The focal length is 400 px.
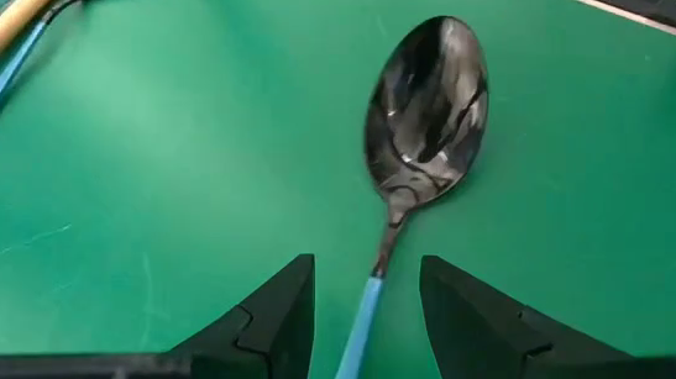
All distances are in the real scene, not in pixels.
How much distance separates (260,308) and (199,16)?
0.602 ft

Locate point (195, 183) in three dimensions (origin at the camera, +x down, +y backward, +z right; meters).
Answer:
(-0.002, -0.161, -0.057)

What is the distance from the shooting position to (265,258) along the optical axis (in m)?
0.141

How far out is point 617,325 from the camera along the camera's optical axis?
0.112m

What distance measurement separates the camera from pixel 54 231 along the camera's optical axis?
16.3 centimetres

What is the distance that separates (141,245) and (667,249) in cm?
17.7

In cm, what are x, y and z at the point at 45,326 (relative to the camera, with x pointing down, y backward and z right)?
(5.1, -14.4, -10.9)

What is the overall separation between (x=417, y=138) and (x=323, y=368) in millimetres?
79

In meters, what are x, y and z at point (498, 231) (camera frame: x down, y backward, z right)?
(0.014, -0.130, 0.052)

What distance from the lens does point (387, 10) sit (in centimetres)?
18.4

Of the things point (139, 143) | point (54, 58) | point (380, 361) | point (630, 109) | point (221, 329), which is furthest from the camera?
point (54, 58)

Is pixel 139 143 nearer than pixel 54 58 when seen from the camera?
Yes

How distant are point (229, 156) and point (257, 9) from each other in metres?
0.085

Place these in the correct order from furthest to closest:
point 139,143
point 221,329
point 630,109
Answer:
point 139,143 → point 630,109 → point 221,329

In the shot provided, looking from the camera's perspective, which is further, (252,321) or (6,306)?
(6,306)

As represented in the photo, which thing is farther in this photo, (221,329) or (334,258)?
(334,258)

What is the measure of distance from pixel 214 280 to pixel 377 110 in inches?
3.25

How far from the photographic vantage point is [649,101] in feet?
0.463

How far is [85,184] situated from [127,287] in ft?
0.183

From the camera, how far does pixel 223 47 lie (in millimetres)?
193

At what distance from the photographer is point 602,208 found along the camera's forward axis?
0.127m

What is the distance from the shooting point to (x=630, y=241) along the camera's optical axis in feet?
0.397

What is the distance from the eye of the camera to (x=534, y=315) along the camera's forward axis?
0.231ft
